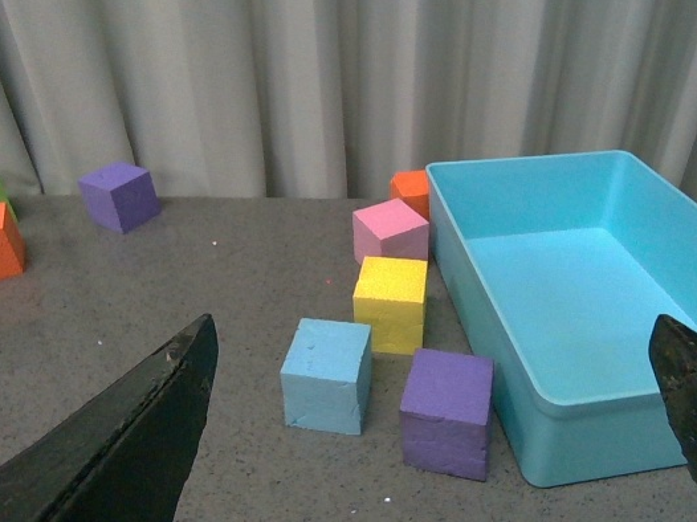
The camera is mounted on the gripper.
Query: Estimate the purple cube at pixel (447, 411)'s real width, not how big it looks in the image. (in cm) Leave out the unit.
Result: 5.8
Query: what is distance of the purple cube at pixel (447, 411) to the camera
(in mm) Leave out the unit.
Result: 342
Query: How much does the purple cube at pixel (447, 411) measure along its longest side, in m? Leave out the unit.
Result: 0.082
